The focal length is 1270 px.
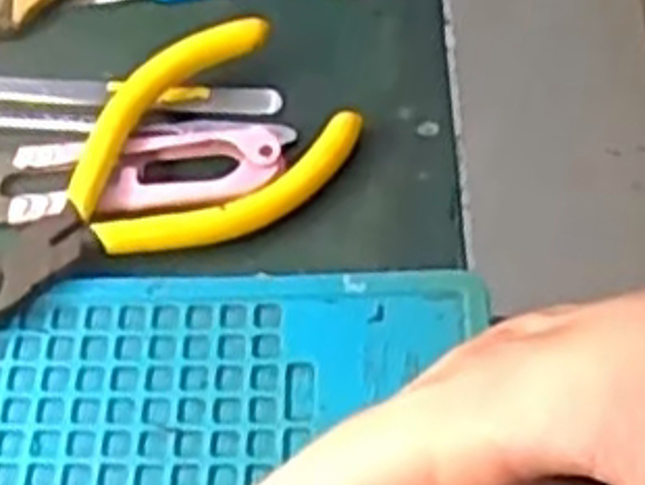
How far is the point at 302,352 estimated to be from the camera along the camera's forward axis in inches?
11.33

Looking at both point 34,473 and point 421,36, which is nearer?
point 34,473

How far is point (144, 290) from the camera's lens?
299 mm

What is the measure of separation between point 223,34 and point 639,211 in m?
0.934

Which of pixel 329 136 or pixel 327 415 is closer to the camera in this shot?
pixel 327 415

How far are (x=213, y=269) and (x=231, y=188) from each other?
0.069ft

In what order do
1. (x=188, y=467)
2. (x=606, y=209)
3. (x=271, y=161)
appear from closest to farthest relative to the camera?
(x=188, y=467)
(x=271, y=161)
(x=606, y=209)

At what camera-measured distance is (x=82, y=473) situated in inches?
10.81

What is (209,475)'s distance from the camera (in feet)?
0.896

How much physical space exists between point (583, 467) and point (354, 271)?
0.370ft

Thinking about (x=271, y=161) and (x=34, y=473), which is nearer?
(x=34, y=473)

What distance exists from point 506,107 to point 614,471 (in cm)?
118.8

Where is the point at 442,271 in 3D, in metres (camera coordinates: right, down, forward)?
(0.028, 0.007, 0.294)

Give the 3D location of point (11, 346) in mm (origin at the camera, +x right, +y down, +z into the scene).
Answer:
(-72, 24, 293)

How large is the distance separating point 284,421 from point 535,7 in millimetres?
1176

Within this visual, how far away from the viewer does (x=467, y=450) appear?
19.9cm

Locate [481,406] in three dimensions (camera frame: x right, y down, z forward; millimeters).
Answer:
(25, 25, 199)

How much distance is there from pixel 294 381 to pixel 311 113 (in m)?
0.080

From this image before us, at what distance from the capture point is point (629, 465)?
19.1 centimetres

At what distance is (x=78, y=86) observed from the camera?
33.2 cm

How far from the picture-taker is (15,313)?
0.296 metres

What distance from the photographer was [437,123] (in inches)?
12.83

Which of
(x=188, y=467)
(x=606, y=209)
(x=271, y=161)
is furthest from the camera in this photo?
(x=606, y=209)
